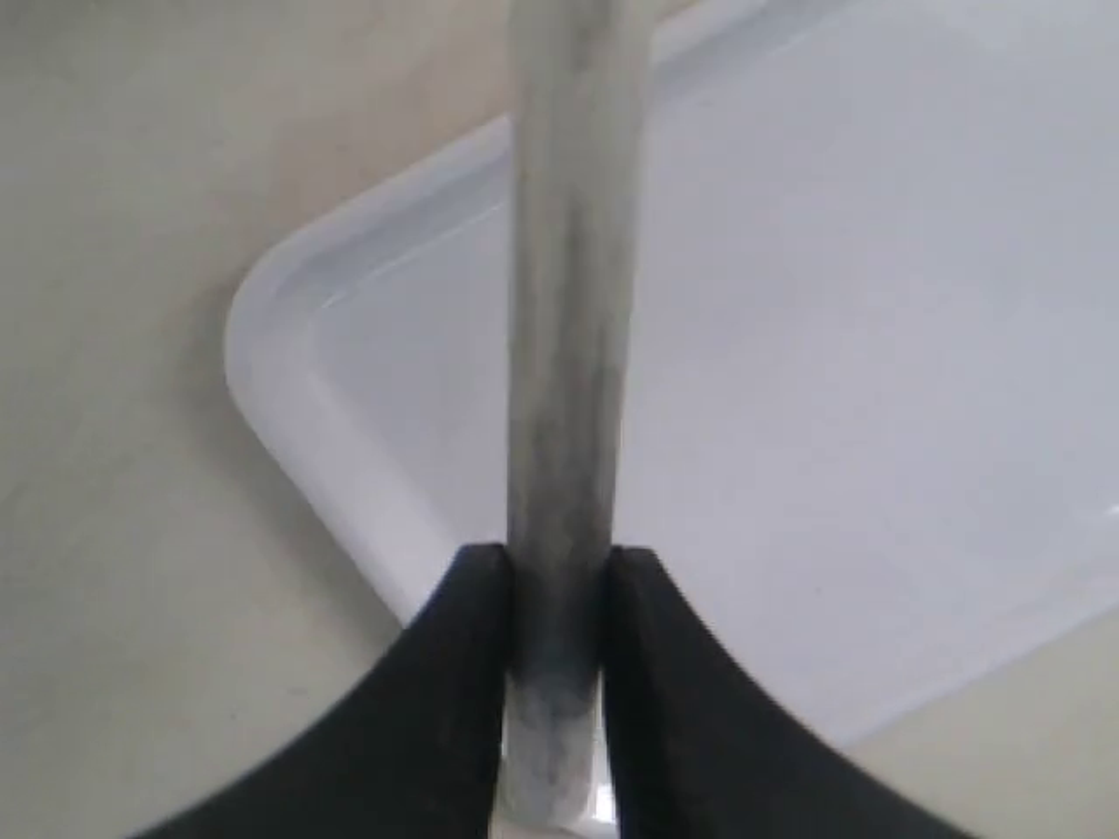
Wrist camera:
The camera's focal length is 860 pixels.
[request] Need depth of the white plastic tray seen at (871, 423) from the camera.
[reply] about 21.7 cm
